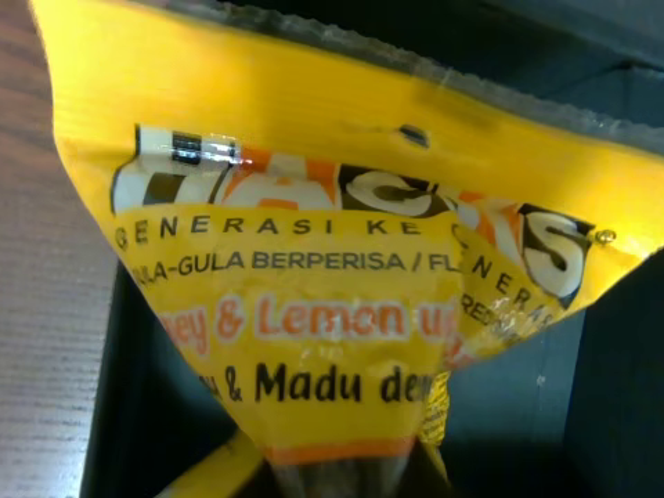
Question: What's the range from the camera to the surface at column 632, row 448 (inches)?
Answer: 6.9 inches.

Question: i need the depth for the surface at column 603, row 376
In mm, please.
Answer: 196 millimetres.

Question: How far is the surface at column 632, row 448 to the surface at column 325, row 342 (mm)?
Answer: 180 millimetres.

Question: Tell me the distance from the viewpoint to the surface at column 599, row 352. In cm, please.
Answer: 20.1 centimetres.

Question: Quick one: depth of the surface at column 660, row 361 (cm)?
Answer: 17.1 centimetres.

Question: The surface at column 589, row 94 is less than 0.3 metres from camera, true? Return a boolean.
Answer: True

